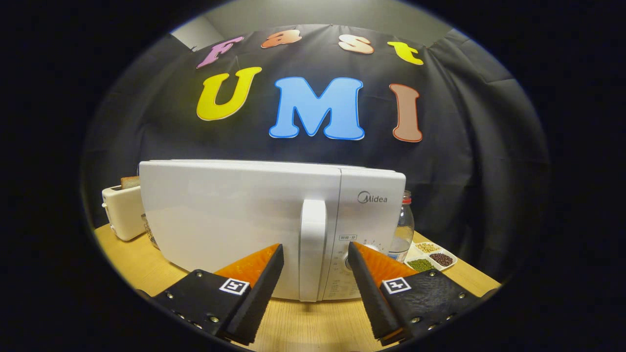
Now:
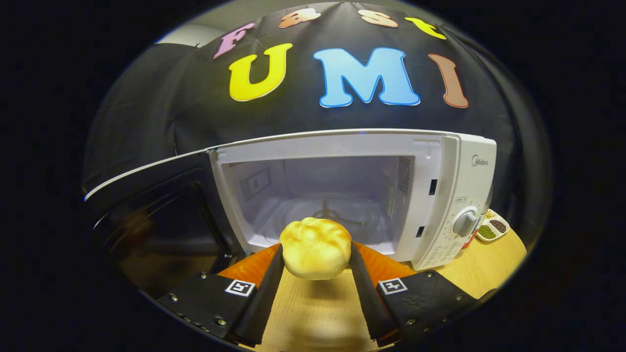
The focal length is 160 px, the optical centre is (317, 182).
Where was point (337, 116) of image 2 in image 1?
[284, 146]
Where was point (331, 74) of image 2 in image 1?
[285, 104]
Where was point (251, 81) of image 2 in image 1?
[216, 101]
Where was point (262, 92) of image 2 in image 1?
[222, 115]
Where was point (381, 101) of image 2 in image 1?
[324, 135]
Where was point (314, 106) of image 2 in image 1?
[265, 134]
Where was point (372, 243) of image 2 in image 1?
hidden
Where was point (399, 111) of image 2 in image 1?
[342, 145]
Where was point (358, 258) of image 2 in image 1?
on the gripper
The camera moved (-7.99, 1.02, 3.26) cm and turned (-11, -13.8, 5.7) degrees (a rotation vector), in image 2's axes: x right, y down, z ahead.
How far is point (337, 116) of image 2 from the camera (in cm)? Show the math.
Match in image 1: (284, 146)
Lens distortion: too large to triangulate
Depth by eye ≈ 46.2 cm
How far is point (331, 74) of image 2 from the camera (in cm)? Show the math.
Match in image 1: (285, 104)
Lens distortion: too large to triangulate
Depth by eye ≈ 41.0 cm
